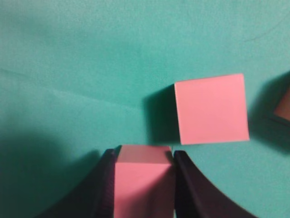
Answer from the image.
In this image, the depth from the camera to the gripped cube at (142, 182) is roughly 10.9 cm.
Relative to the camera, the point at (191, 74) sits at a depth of 13.3 cm.
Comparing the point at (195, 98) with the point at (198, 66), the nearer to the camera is the point at (195, 98).
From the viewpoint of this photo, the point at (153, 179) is 10.9 cm away.
